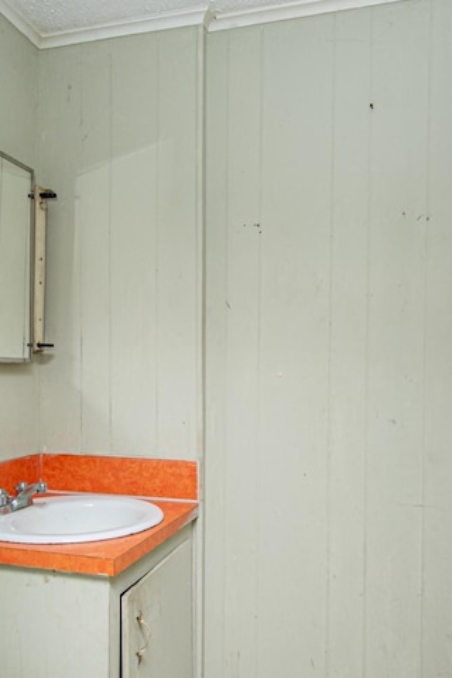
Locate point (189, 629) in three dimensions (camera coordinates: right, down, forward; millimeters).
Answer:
(-113, 912, 1740)

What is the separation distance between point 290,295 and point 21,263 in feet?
2.79

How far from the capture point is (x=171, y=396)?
186 cm

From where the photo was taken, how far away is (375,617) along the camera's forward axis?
1.68 meters

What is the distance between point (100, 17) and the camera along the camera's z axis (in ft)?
6.47

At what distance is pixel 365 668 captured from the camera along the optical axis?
167 cm

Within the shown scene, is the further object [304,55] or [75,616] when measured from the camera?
[304,55]

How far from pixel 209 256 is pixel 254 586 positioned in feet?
3.48

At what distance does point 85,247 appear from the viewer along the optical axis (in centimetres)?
198

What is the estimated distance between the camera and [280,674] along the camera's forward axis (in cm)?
174

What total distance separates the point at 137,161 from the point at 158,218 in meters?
0.20

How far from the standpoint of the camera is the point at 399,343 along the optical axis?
1734 mm

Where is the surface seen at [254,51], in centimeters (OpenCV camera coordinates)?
(9, -88, 193)

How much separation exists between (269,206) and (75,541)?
1145mm

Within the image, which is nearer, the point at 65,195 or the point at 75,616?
the point at 75,616

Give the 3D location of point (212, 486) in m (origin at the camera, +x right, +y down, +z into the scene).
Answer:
(-0.04, 0.48, 1.84)

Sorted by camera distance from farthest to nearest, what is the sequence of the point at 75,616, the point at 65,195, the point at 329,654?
the point at 65,195 → the point at 329,654 → the point at 75,616

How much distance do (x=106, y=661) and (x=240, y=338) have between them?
1.00 meters

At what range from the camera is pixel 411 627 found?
1651 mm

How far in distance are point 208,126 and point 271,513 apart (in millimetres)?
1247

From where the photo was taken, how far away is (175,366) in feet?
6.12

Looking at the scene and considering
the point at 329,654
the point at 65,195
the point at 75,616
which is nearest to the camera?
the point at 75,616

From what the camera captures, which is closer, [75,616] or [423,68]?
[75,616]
